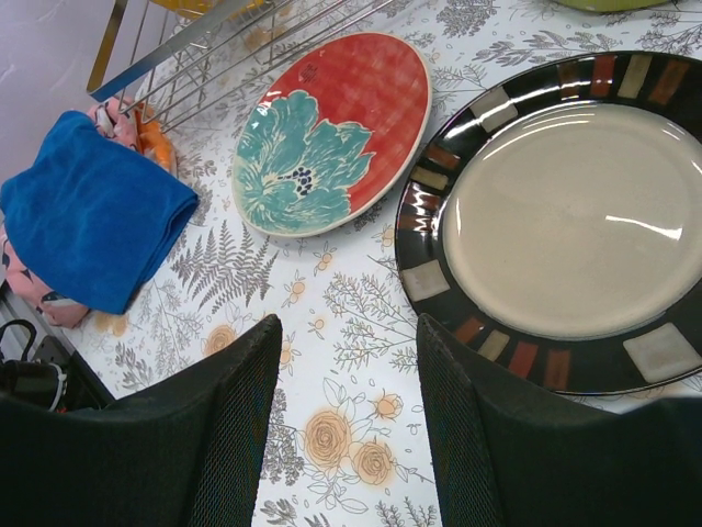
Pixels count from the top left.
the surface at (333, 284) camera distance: 36.1 cm
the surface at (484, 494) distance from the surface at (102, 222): 51.8 cm
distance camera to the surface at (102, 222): 48.1 cm
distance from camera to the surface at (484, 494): 7.1 cm
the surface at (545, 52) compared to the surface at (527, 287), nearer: the surface at (527, 287)
